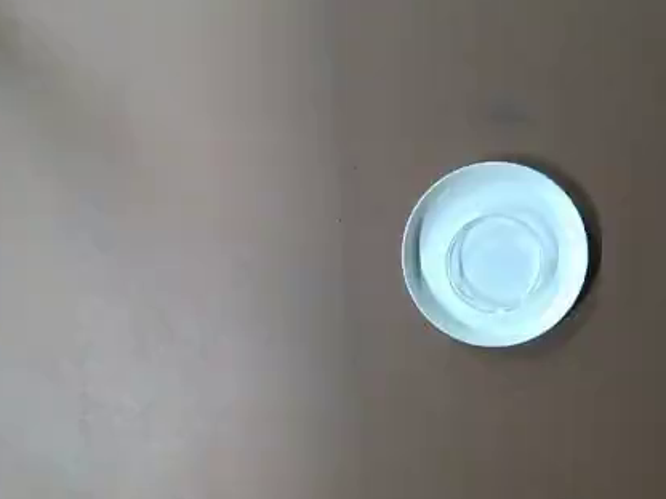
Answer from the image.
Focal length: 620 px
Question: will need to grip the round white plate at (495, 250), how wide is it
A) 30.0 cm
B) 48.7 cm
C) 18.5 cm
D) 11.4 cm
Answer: C) 18.5 cm

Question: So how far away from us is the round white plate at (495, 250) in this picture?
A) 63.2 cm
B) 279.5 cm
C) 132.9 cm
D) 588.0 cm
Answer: A) 63.2 cm

